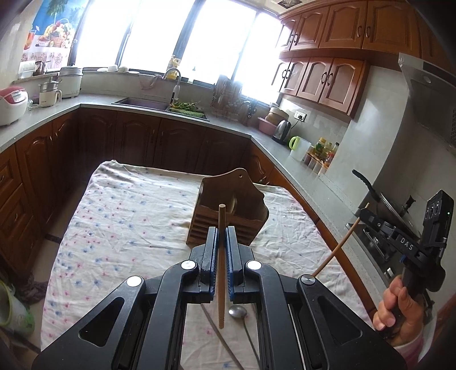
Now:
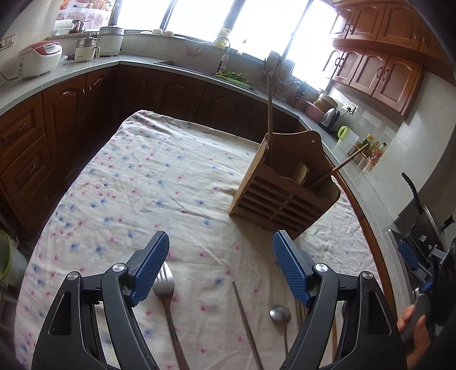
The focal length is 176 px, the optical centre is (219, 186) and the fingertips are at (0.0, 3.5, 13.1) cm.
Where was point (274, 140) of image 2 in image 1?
[207, 183]
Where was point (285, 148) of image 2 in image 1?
[218, 186]
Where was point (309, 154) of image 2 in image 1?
[239, 187]
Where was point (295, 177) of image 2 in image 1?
[228, 208]
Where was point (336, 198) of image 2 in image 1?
[266, 217]
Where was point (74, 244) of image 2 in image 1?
[78, 281]
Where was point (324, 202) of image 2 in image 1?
[256, 222]
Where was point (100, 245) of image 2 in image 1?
[97, 279]
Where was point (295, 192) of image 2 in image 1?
[229, 220]
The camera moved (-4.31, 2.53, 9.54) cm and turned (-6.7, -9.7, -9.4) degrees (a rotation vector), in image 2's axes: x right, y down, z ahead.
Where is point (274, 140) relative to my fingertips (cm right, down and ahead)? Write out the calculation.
In image 1: (207, 183)
Lens distortion: too large to triangulate
Estimated depth ≈ 26.9 cm
Right of the camera ≈ 9.0 cm
Down from the camera ≈ -7.5 cm
Offset = (right, down, depth) - fingertips = (9.0, -7.5, 26.9) - (0.0, 3.5, 13.1) = (9.0, -11.0, 13.8) cm
Is that point where the fingertips would close? no
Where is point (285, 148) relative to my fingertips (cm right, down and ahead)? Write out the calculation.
In image 1: (218, 186)
Lens distortion: too large to triangulate
Estimated depth ≈ 27.1 cm
Right of the camera ≈ 10.9 cm
Down from the camera ≈ -6.4 cm
Offset = (right, down, depth) - fingertips = (10.9, -6.4, 27.1) - (0.0, 3.5, 13.1) = (10.9, -9.9, 14.0) cm
Is that point where the fingertips would close? no
